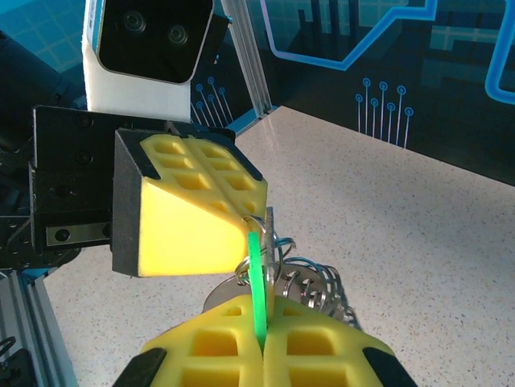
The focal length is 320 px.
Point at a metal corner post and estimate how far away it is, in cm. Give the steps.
Position in the image: (242, 35)
Edge pixels: (238, 59), (258, 53)
Size in the image = sqrt((258 - 238)^2 + (59 - 53)^2) = 21 px
Actual size: about 5.4 cm
Distance from the camera = focal length * actual size / size in the image = 320 * 5.4 / 21 = 82.3 cm
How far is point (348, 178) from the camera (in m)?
0.622
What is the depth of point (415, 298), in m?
0.434
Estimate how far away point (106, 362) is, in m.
0.482
